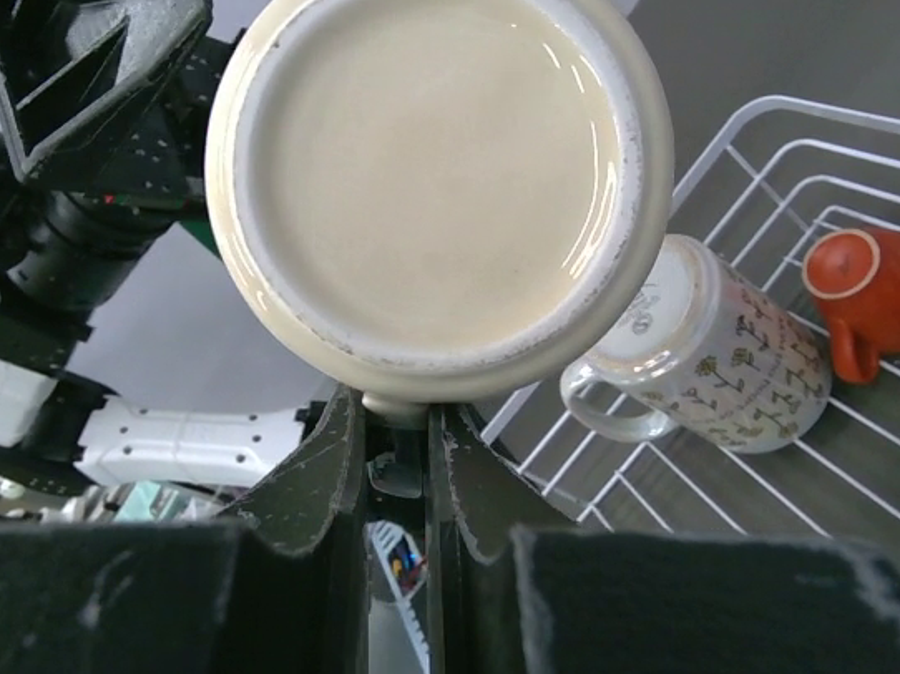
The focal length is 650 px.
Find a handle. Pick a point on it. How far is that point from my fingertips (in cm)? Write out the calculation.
Where the fingertips would meet: pixel (405, 396), depth: about 14.9 cm
Handle: pixel (855, 359), depth: about 33.5 cm
Forward = object depth - fingertip depth = 33.5 - 14.9 = 18.6 cm
Right of the fingertips: about 23.0 cm
Down from the fingertips: about 0.7 cm
Straight-line distance = sqrt(forward^2 + right^2 + down^2) = sqrt(18.6^2 + 23.0^2 + 0.7^2) = 29.6 cm
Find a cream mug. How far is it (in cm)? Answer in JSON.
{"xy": [704, 351], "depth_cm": 30.7}
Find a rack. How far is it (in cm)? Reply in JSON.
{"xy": [880, 444], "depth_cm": 34.6}
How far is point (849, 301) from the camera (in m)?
0.320
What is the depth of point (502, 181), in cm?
11.0
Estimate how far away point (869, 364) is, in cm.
34.1
